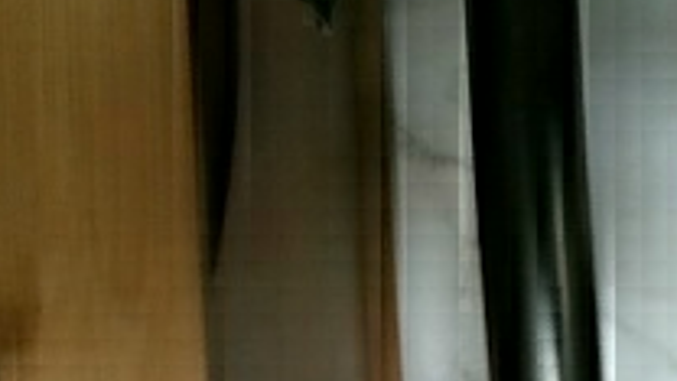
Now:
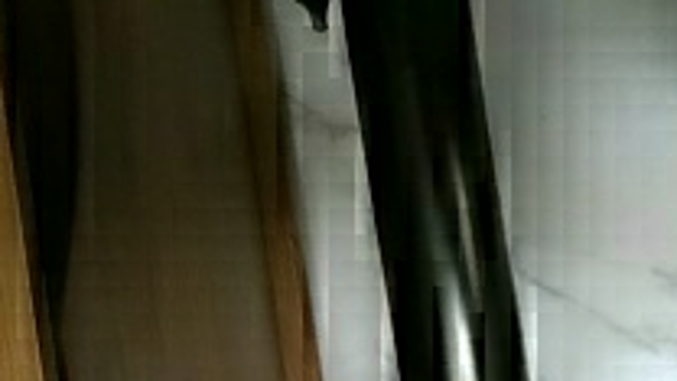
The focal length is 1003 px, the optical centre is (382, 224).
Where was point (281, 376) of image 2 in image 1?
[367, 377]
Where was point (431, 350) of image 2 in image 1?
[522, 359]
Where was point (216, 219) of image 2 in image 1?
[329, 228]
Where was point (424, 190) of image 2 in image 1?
[529, 217]
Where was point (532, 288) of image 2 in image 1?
[604, 321]
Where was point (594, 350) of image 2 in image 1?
out of view
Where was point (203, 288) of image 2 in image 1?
[315, 287]
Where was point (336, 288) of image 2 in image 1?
[422, 303]
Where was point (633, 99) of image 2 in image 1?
out of view
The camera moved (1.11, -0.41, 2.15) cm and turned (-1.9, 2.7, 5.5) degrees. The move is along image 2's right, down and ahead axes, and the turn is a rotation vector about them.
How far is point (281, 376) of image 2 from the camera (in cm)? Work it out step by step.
In image 1: (367, 377)
Lens distortion: small
Without the rotation = (367, 377) rotated by (1.9, -2.7, -5.5) degrees = (333, 346)
Shift in x = 333 - 281 = 52 px
Pixels from centre = 333 - 382 = -49 px
Depth = (focal length * move right - pixels from centre * move ahead) / shift = (1003 * 1.11 - (-49) * 2.15) / 52 = (1113.33 - (-105.35)) / 52 = 1218.68 / 52 = 23.4 cm
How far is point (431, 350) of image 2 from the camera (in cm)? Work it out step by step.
In image 1: (522, 359)
Lens distortion: small
Without the rotation = (522, 359) rotated by (1.9, -2.7, -5.5) degrees = (484, 313)
Shift in x = 484 - 431 = 53 px
Pixels from centre = 484 - 382 = 102 px
Depth = (focal length * move right - pixels from centre * move ahead) / shift = (1003 * 1.11 - 102 * 2.15) / 53 = (1113.33 - 219.3) / 53 = 894.03 / 53 = 16.9 cm
